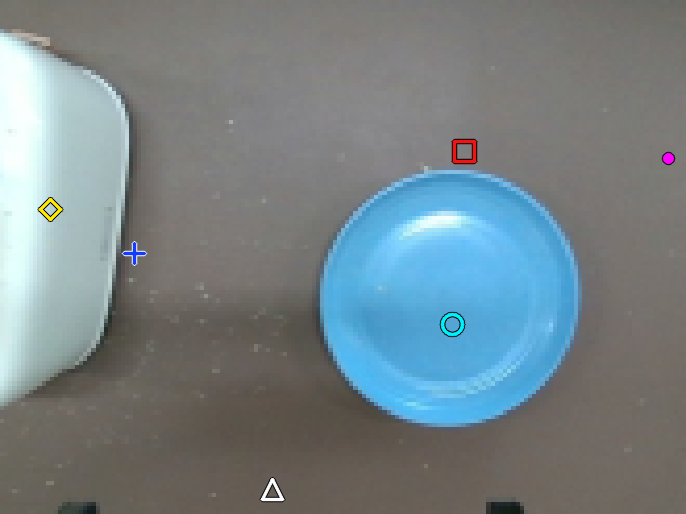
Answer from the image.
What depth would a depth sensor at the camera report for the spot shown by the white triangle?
about 53.3 centimetres

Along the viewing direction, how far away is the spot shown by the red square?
about 51.9 centimetres

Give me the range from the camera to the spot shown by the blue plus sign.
about 51.0 centimetres

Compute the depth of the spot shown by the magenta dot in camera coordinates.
about 52.9 centimetres

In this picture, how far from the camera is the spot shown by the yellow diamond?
about 36.1 centimetres

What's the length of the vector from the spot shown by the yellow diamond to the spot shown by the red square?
about 30.7 centimetres

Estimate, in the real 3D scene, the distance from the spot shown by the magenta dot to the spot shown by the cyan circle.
about 21.9 centimetres

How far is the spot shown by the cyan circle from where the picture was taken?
about 52.3 centimetres

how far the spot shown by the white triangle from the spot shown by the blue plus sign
about 22.0 centimetres

